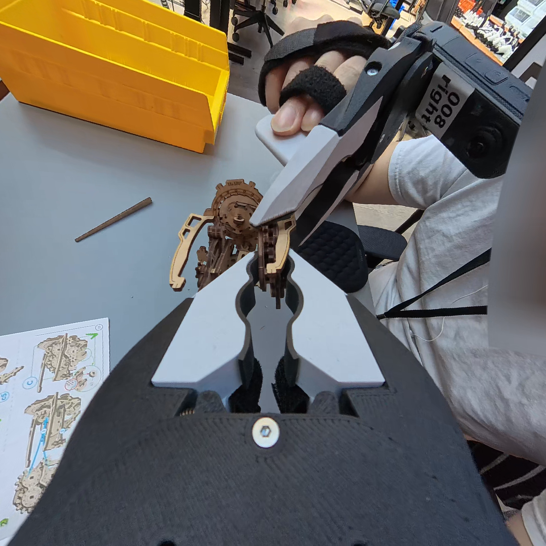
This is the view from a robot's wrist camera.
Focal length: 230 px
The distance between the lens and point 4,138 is 30.5 cm.
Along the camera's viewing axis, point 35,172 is 29.7 cm out.
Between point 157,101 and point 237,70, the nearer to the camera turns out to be point 157,101.
